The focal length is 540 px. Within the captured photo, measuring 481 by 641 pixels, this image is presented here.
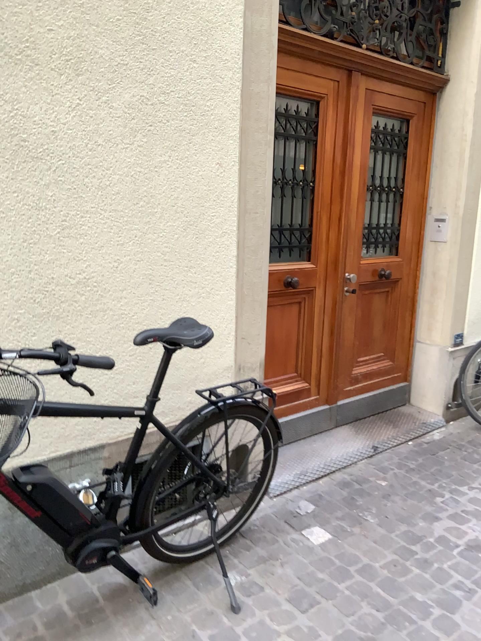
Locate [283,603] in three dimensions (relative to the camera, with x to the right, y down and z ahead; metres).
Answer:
(0.15, 1.04, 1.97)

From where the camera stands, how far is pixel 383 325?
11.9ft

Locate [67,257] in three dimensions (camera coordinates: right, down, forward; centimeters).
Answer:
(-61, -21, 187)

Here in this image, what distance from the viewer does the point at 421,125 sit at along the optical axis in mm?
3463

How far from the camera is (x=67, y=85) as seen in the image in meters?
1.77

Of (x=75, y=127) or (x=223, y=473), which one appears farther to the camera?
(x=223, y=473)

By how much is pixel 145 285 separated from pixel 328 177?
1.43 meters

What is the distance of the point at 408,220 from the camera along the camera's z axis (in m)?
3.56

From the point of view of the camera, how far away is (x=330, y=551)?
229 centimetres

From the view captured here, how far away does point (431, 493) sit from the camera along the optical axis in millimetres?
2781

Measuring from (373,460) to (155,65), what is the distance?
235cm

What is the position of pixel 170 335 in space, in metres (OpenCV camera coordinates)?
(-0.22, 0.05, 1.70)

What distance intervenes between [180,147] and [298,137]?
101 cm

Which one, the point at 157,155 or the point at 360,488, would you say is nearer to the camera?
the point at 157,155

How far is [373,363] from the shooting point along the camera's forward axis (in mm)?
3633

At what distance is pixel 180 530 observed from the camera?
2346 mm

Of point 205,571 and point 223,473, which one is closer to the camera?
point 205,571

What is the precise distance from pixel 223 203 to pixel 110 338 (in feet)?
2.41

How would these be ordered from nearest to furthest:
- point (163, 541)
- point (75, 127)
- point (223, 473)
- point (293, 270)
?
point (75, 127) < point (163, 541) < point (223, 473) < point (293, 270)

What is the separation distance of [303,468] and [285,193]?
149cm

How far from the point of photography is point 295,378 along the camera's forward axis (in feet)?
10.4

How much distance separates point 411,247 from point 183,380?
2070 mm

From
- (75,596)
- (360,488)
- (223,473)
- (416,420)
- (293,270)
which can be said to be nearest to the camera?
(75,596)
